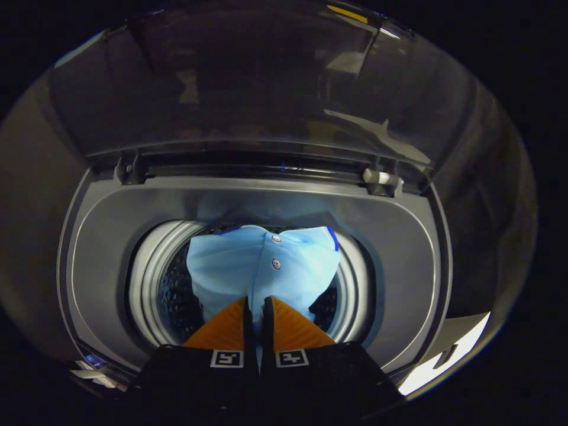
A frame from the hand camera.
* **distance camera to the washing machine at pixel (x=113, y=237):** 5.6 inches
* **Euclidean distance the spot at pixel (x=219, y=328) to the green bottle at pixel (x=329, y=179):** Not in frame
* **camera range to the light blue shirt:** 5.5 inches
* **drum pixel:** (x=155, y=283)
